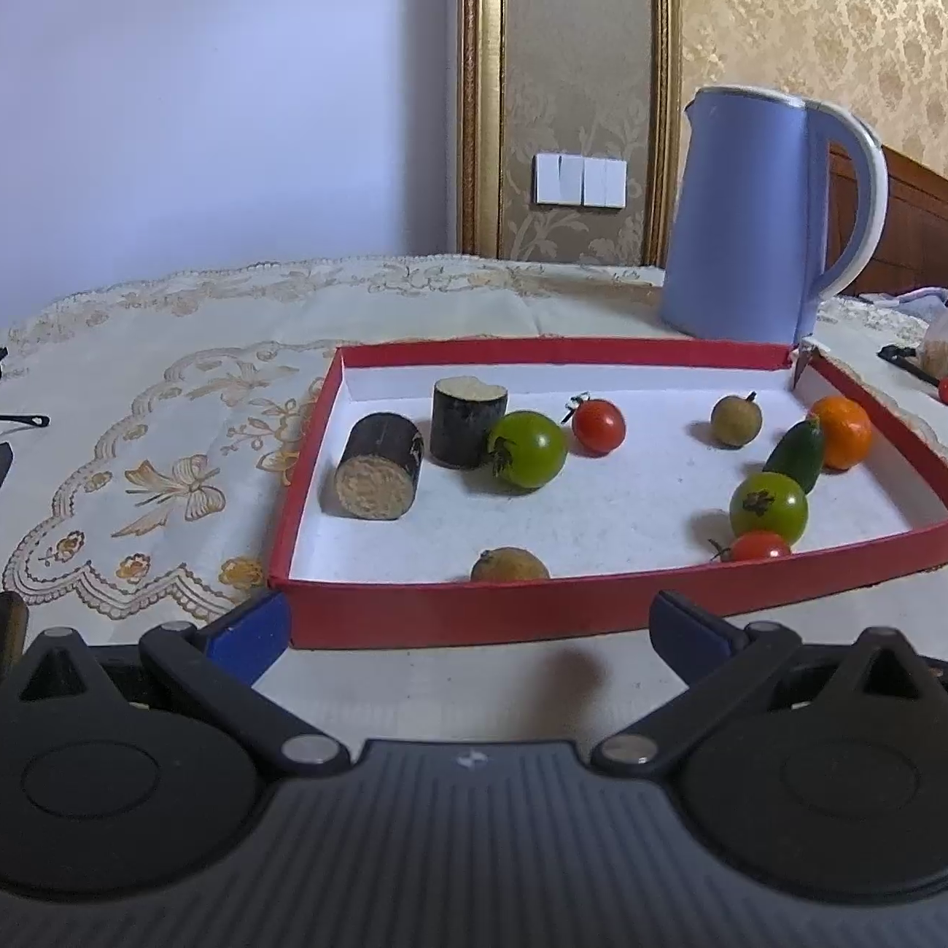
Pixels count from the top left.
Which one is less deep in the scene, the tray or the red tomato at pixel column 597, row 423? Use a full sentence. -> Between the tray and the red tomato at pixel column 597, row 423, the one that comes first in depth is the tray.
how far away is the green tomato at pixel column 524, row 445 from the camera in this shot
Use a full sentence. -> The camera is separated from the green tomato at pixel column 524, row 445 by 231 mm.
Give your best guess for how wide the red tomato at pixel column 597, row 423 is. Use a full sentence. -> For the red tomato at pixel column 597, row 423, the width is 28 mm.
